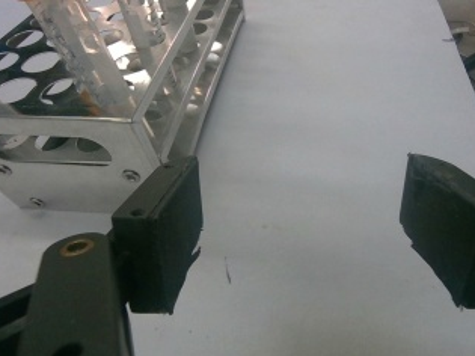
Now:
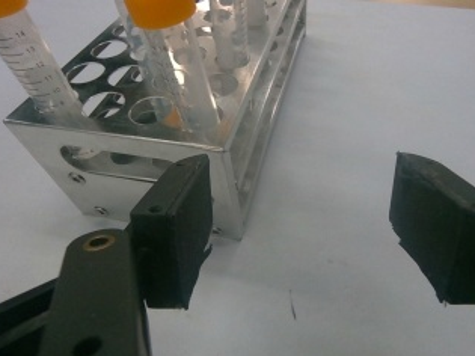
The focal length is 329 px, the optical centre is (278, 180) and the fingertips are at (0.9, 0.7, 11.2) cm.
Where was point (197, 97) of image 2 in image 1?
[100, 70]
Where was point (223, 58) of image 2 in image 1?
[138, 37]
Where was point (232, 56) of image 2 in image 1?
[148, 35]
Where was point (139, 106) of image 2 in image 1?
[51, 88]
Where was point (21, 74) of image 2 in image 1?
out of view
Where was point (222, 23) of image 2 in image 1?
[135, 6]
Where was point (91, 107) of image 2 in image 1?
[3, 94]
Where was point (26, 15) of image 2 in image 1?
out of view
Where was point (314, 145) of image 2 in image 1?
[251, 122]
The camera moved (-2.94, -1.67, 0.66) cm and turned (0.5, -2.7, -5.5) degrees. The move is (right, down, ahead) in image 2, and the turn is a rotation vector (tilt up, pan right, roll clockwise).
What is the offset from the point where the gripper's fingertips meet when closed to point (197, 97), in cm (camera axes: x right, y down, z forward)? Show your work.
In image 1: (100, 70)
Lens distortion: small
With the camera's turn undone = (100, 70) rotated by (-0.5, 2.7, 5.5) degrees = (131, 60)
Disparity in x = 131 - 197 = -66 px
Pixels from centre = 131 - 278 = -147 px
Depth = (focal length * move right - pixels from centre * move ahead) / disparity = (329 * (-2.94) - (-147) * 0.66) / (-66) = (-967.26 - (-97.02)) / (-66) = -870.24 / (-66) = 13.2 cm
Right of the camera = (x - centre x) * depth / focal length = (197 - 278) * 13.2 / 329 = -3.2 cm
Down from the camera = (y - centre y) * depth / focal length = (97 - 180) * 13.2 / 329 = -3.3 cm
From the fingertips = (right, down, depth) - fingertips = (-3.2, -3.3, 13.2) - (0.9, 0.7, 11.2) = (-4.1, -4.0, 2.0) cm
Between the fingers? no
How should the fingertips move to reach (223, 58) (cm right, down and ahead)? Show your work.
In image 1: (138, 37)
Lens distortion: small
With the camera's turn undone = (138, 37) rotated by (-0.5, 2.7, 5.5) degrees = (170, 31)
Disparity in x = 170 - 223 = -53 px
Pixels from centre = 170 - 278 = -108 px
Depth = (focal length * move right - pixels from centre * move ahead) / disparity = (329 * (-2.94) - (-108) * 0.66) / (-53) = (-967.26 - (-71.28)) / (-53) = -895.98 / (-53) = 16.9 cm
Right of the camera = (x - centre x) * depth / focal length = (223 - 278) * 16.9 / 329 = -2.8 cm
Down from the camera = (y - centre y) * depth / focal length = (58 - 180) * 16.9 / 329 = -6.3 cm
From the fingertips = (right, down, depth) - fingertips = (-2.8, -6.3, 16.9) - (0.9, 0.7, 11.2) = (-3.7, -7.0, 5.7) cm
Between the fingers? no
